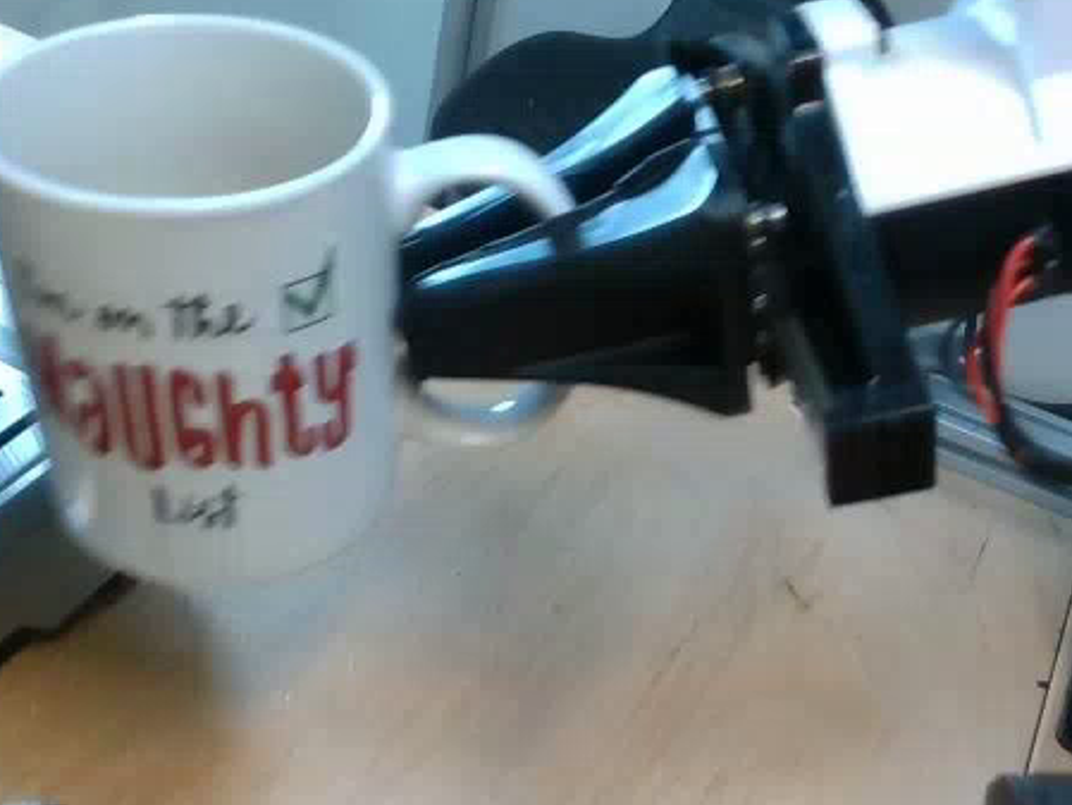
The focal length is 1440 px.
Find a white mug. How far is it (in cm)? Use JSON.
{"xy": [218, 244], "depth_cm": 25.5}
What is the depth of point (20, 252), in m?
0.27
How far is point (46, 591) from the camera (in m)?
0.43
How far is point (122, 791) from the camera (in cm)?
42.0
